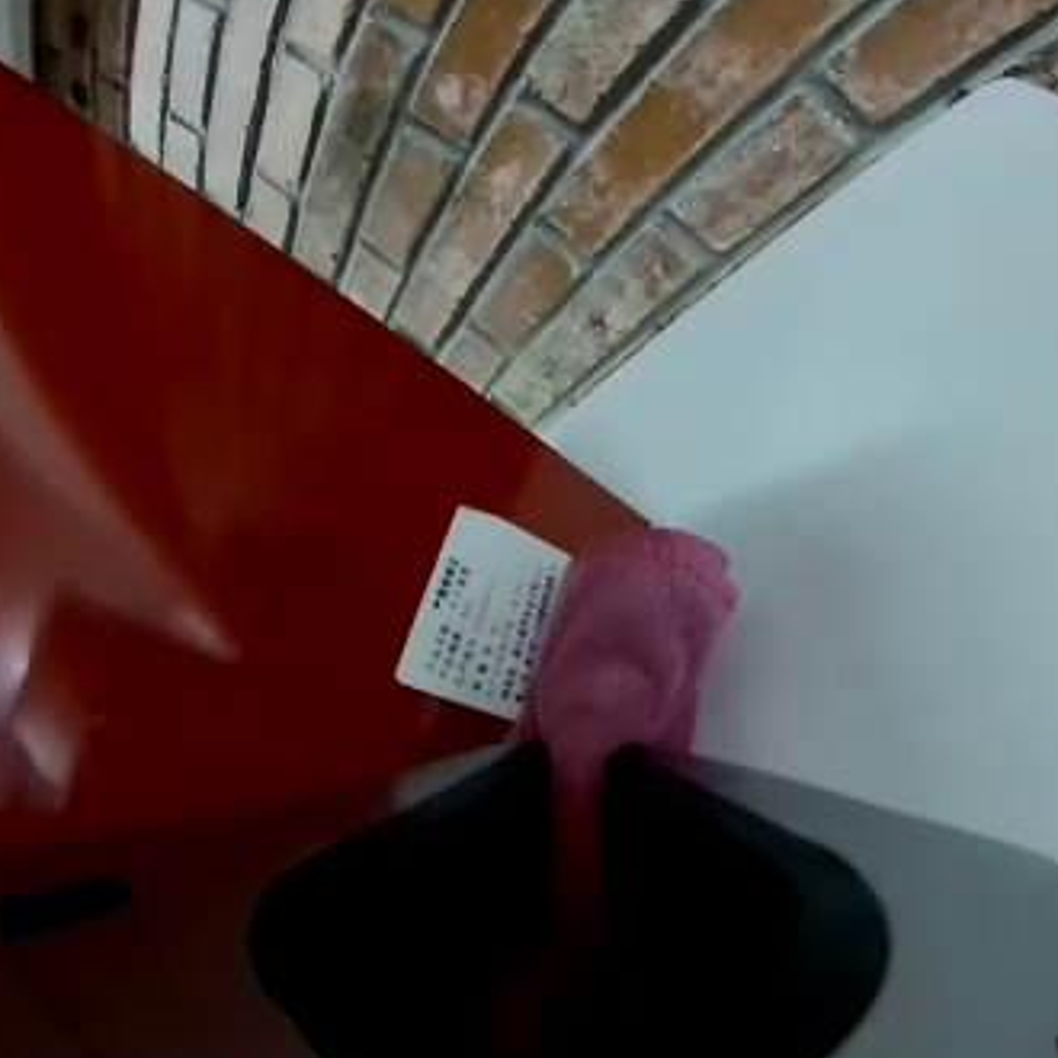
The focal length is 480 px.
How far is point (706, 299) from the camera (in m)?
0.319
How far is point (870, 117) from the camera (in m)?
0.201
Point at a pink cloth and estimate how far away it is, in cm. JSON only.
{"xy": [623, 623], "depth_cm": 10.6}
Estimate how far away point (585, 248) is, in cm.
32.4
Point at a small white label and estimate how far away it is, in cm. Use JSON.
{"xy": [476, 617], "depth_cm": 12.1}
